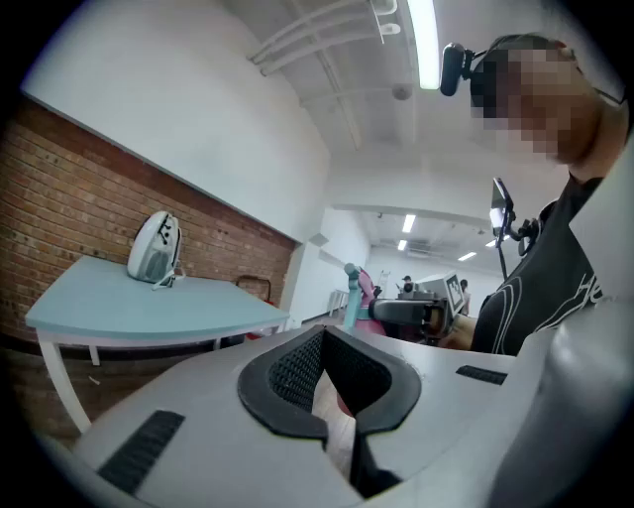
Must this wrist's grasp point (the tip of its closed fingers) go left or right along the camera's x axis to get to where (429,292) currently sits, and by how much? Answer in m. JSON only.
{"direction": "right", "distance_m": 0.185}

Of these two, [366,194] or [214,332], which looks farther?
[366,194]

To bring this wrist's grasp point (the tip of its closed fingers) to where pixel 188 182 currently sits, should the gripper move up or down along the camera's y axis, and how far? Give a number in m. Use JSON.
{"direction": "up", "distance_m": 0.546}

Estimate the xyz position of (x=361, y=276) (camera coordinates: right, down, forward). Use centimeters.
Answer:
(5.4, 3.0, 18.8)

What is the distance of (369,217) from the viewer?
421.3cm

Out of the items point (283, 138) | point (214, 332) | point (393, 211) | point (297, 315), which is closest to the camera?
point (214, 332)

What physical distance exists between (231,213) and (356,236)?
12.142 feet

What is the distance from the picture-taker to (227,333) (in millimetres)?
566

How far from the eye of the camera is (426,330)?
0.20 m

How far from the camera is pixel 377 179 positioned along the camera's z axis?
1.94 meters

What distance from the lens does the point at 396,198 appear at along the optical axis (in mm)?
1781

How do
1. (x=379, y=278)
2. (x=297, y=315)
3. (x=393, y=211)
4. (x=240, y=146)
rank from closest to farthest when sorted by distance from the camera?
(x=240, y=146) < (x=393, y=211) < (x=297, y=315) < (x=379, y=278)

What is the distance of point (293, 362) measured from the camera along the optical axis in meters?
0.07

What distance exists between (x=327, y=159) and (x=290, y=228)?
1.47 m

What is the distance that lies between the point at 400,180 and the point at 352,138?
0.98m

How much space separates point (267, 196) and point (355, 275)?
1.51 metres

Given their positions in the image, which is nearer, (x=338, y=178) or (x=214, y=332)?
(x=214, y=332)

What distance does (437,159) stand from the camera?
161.2cm

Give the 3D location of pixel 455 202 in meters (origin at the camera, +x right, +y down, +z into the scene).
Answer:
(1.694, -0.629, 1.438)

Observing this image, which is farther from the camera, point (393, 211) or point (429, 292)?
point (393, 211)

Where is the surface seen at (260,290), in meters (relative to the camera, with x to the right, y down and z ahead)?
(-0.724, 0.451, 1.722)

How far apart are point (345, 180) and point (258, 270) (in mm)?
1805

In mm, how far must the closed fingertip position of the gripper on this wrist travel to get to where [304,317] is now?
2899

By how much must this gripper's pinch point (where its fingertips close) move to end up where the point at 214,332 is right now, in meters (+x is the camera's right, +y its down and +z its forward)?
(-0.445, 0.278, 0.394)

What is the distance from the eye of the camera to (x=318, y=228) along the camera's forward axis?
6.827 ft

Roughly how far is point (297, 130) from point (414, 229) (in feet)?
13.94

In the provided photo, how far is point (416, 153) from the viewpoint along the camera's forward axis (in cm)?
175.9
